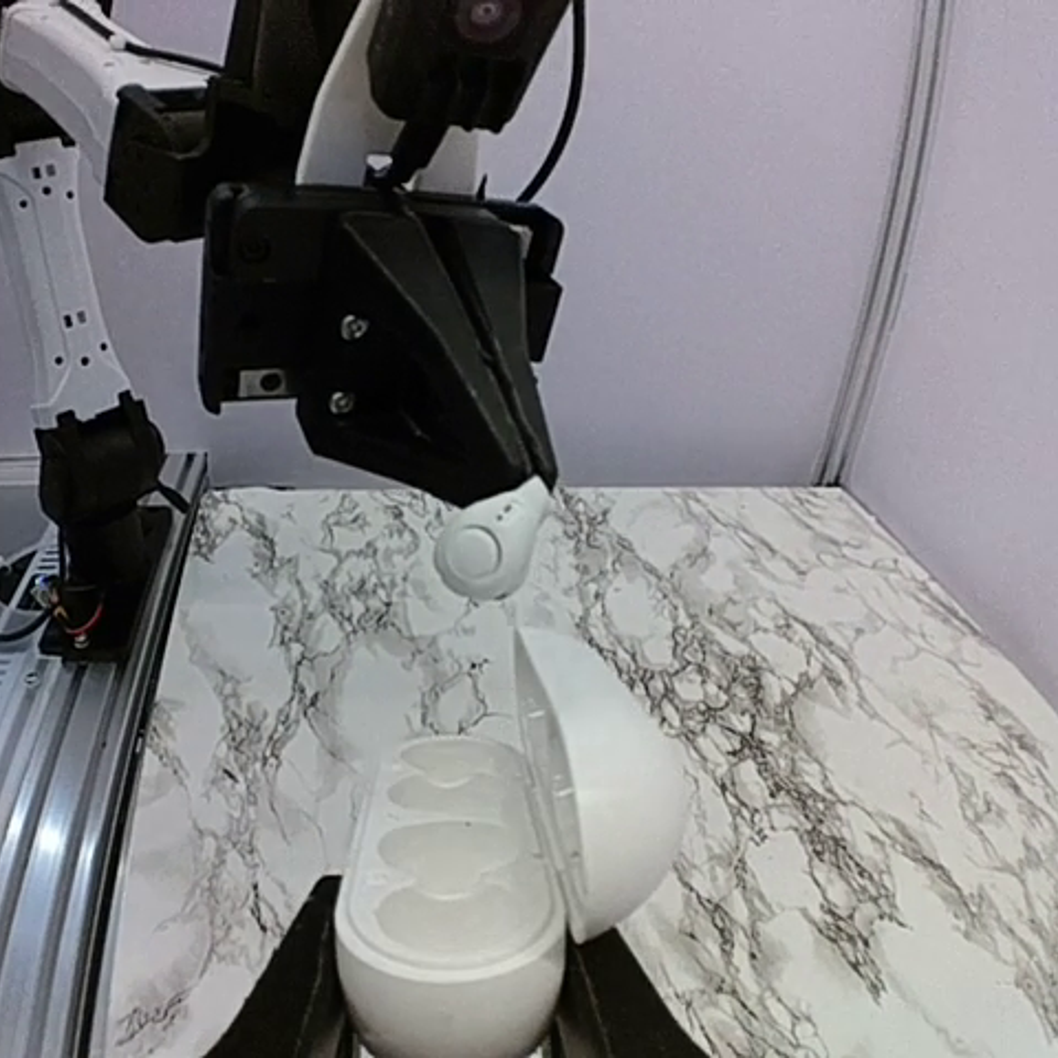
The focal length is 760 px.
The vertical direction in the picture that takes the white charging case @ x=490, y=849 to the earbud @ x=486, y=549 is up.
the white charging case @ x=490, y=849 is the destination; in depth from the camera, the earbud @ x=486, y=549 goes closer
